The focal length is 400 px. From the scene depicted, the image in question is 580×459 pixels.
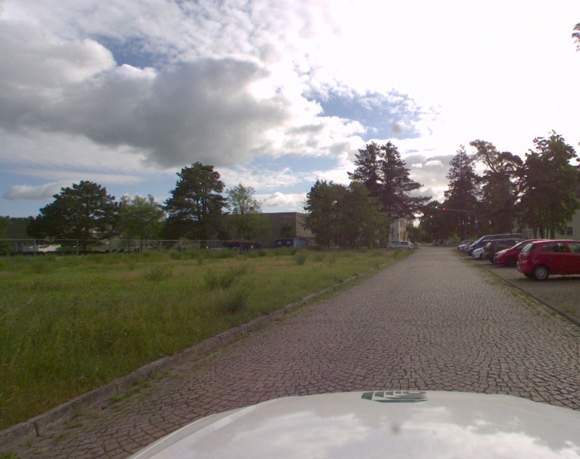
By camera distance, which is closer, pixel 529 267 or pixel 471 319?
pixel 471 319

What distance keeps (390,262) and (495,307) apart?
21557 millimetres

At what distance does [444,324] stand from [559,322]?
89.4 inches

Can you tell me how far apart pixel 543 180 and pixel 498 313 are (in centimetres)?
6233

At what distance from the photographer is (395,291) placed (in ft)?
37.0

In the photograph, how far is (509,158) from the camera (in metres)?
50.2

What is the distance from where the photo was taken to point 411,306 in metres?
8.35

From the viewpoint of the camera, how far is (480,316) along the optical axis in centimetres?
682

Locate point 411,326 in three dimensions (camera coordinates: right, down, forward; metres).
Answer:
(2.24, 1.67, 6.55)

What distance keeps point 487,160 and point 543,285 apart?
210 feet

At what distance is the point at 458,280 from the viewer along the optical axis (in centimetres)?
1306

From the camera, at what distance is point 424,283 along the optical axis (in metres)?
12.7

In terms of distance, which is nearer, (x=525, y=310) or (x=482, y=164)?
(x=525, y=310)

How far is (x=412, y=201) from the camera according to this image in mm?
75542

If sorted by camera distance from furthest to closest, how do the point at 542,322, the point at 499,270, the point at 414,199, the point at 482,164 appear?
the point at 414,199 → the point at 482,164 → the point at 499,270 → the point at 542,322

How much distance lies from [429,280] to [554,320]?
6.98 meters

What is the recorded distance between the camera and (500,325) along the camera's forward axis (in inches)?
241

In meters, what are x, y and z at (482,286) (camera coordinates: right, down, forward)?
(6.07, 1.73, 11.01)

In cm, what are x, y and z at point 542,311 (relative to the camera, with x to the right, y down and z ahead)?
(541, 170, 725)

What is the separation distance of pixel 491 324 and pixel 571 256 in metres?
8.78

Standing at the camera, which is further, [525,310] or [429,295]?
[429,295]

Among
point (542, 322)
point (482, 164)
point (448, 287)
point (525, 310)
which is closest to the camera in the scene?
point (542, 322)

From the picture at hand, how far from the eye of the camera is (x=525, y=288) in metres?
10.6
